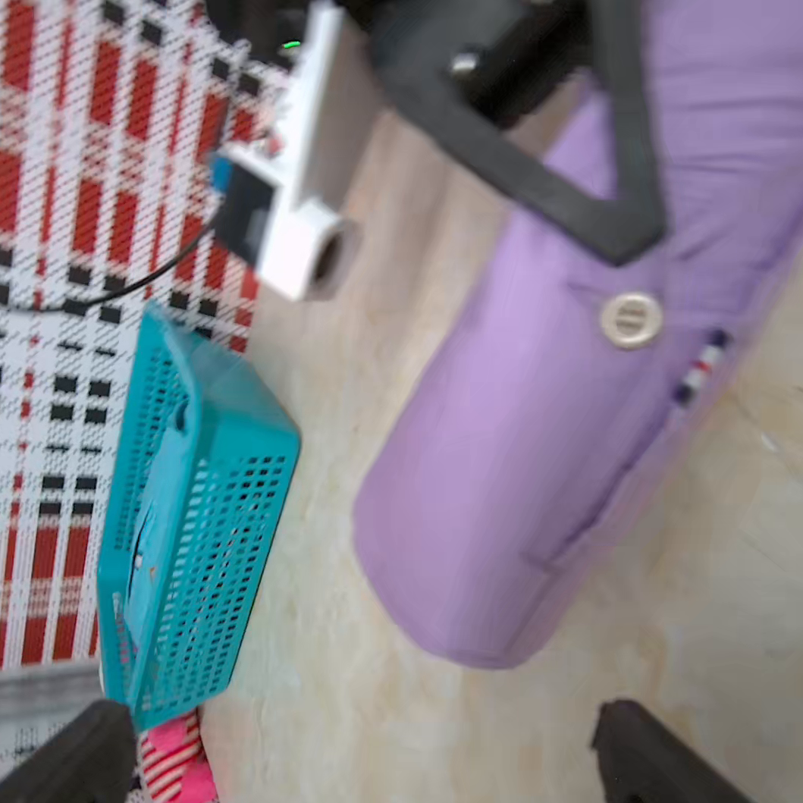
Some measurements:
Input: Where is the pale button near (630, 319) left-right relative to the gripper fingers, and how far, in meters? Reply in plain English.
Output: The side offset from the fingertips to the pale button near (630, 319) works out to 0.076 m right.
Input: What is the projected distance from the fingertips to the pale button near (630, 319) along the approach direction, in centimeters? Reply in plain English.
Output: To be level with the pale button near (630, 319), the gripper must still advance 7.7 cm.
